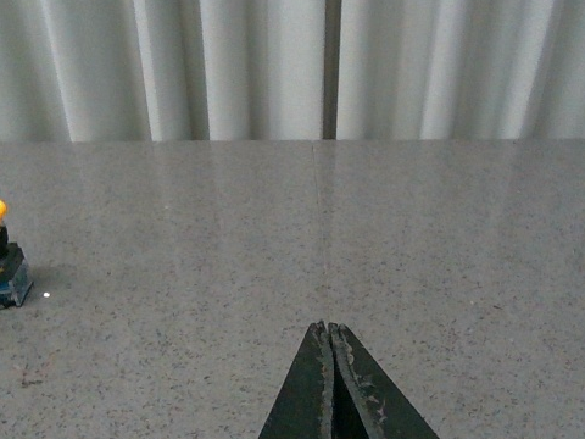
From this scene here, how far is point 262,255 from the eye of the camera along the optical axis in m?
0.423

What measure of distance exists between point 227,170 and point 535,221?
0.337 metres

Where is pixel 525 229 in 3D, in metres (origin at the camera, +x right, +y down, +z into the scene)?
(0.220, 0.010, 0.467)

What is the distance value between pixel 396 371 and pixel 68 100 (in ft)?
1.852

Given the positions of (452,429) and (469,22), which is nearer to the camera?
(452,429)

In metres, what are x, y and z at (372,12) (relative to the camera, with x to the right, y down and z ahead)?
(0.098, -0.256, 0.608)

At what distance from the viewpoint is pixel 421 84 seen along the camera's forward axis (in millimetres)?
663

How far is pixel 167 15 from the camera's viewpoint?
61.5 cm

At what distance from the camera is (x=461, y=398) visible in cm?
29.0

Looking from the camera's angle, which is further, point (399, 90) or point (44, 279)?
point (399, 90)

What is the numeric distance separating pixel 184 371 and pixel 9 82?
21.97 inches

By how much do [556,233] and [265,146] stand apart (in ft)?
1.179

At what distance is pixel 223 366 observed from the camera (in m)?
0.309

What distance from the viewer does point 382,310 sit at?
36.0 cm

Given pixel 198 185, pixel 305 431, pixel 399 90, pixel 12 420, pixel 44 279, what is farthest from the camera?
pixel 399 90

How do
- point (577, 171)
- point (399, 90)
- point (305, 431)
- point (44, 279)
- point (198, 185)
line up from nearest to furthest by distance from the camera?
point (305, 431), point (44, 279), point (198, 185), point (577, 171), point (399, 90)

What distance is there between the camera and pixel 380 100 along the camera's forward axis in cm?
67.7

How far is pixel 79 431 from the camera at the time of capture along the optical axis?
0.866 feet

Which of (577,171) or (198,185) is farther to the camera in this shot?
(577,171)

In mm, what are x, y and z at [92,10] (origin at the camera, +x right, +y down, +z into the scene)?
(-257, -268, 612)

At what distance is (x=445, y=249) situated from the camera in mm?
434

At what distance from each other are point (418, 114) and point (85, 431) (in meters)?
0.574

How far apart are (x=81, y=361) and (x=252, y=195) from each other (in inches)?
10.36
